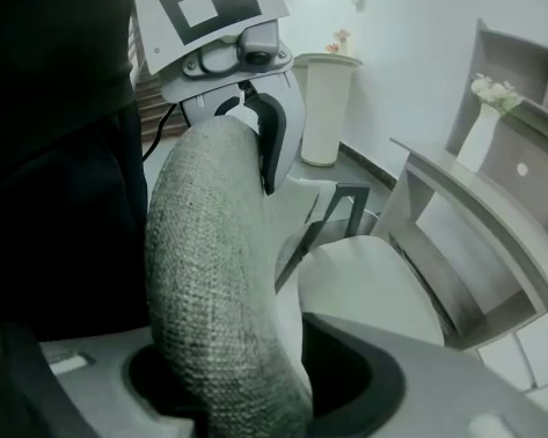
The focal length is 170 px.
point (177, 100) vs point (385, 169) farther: Point (385, 169)
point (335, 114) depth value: 1.076 metres
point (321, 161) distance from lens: 1.300 metres
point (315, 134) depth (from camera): 1.199 metres
